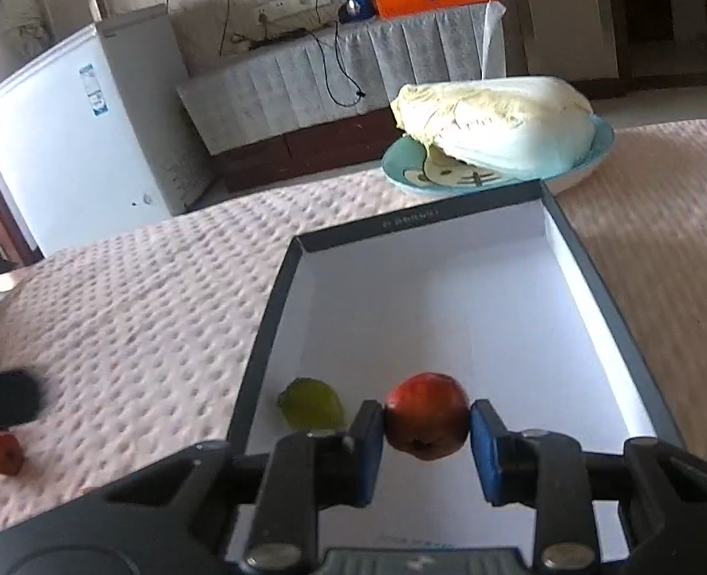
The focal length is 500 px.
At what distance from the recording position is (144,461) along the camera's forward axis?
271 millimetres

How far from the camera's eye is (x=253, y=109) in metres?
1.777

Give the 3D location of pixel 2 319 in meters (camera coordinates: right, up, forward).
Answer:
(-0.461, -0.040, 0.535)

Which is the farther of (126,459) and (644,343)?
(126,459)

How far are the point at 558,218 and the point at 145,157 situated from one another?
1.757m

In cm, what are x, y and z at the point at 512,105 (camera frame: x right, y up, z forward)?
(11.8, 13.9, 35.2)

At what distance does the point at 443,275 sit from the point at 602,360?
125 millimetres

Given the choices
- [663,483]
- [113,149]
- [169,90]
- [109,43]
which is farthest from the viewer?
[169,90]

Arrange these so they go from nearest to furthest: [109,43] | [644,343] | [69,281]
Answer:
[644,343]
[69,281]
[109,43]

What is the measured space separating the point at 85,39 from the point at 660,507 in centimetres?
195.4

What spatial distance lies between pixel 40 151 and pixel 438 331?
2.086 metres

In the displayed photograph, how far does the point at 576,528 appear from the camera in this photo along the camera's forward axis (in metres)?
0.059

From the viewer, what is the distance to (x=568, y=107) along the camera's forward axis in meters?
0.340

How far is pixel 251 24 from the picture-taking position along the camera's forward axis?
6.402 ft

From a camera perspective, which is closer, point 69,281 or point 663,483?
point 663,483

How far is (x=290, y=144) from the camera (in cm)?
183.3

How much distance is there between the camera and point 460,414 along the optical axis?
0.435ft

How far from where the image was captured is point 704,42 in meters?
2.224

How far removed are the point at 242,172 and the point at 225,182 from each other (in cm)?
9.8

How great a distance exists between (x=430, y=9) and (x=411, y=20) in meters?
0.083

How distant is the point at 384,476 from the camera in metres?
0.214

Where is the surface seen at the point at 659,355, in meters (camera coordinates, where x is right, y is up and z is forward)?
(0.151, -0.034, 0.215)
